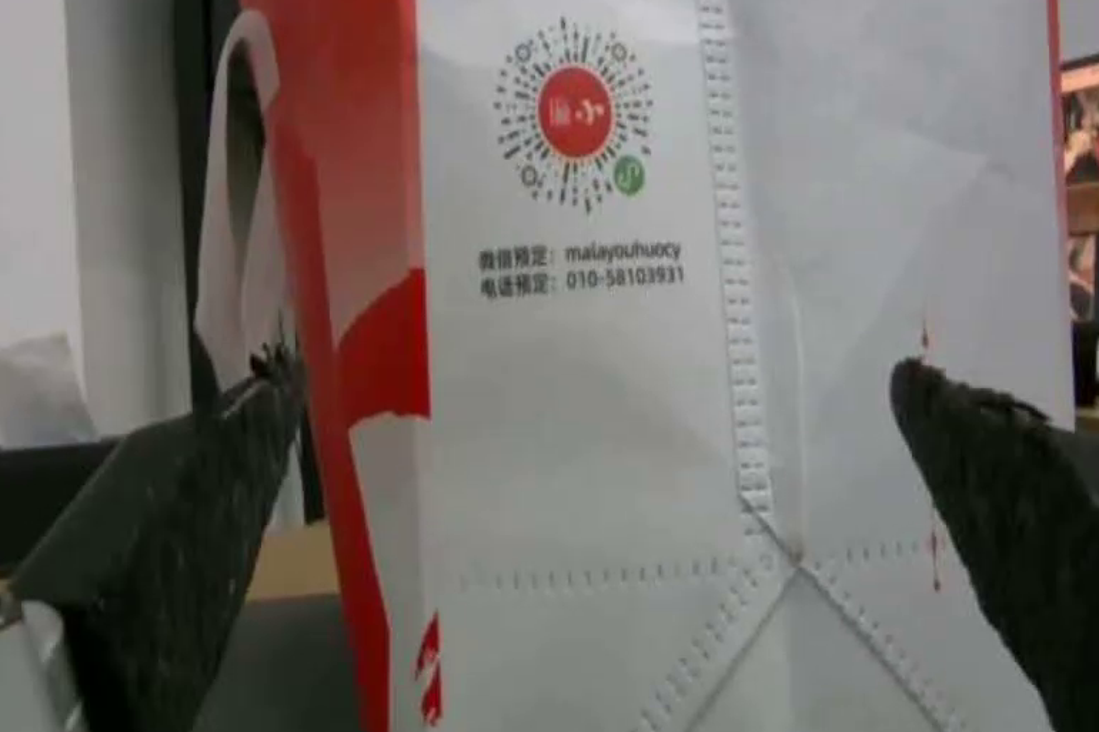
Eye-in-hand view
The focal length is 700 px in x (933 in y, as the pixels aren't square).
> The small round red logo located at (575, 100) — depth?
Around 7.9 inches
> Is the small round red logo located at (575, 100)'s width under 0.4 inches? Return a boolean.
False
